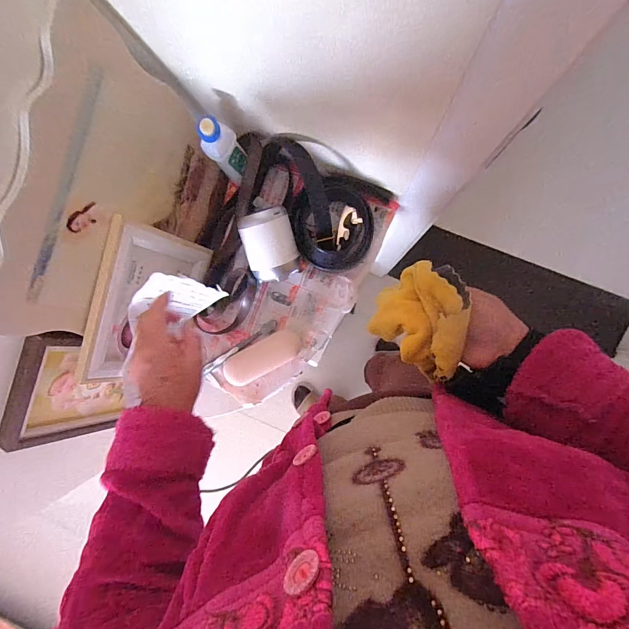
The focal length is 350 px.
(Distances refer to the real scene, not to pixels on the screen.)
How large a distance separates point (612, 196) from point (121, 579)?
1640mm

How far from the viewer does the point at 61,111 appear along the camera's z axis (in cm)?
34.3

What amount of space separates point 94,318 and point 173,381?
0.500 feet

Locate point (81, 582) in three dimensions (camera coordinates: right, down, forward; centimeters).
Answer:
(-20.3, 23.4, 27.4)

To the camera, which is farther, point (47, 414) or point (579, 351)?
point (47, 414)

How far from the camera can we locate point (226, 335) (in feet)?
1.891

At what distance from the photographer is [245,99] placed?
1.451 ft

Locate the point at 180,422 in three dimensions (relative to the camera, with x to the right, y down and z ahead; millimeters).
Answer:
(-143, 116, 358)

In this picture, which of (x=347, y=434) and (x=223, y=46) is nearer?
(x=347, y=434)

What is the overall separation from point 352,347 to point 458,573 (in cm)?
111.7

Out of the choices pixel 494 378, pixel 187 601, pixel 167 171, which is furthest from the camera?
pixel 167 171

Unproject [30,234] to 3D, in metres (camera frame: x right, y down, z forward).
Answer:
(-0.276, -0.075, 0.343)

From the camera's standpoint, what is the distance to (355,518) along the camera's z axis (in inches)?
7.90

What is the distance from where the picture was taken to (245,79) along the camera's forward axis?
42.9cm

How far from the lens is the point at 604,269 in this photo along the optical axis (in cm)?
134.9

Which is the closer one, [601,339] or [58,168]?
[58,168]

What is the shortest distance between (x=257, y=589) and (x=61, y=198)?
0.395 metres

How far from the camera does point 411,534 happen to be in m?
0.183

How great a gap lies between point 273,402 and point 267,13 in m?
1.069

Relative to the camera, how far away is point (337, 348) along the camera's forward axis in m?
1.286

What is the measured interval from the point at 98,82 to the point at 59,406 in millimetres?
382

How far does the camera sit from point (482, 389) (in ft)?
1.341

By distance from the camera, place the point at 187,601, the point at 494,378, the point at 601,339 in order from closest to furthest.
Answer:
the point at 187,601 → the point at 494,378 → the point at 601,339
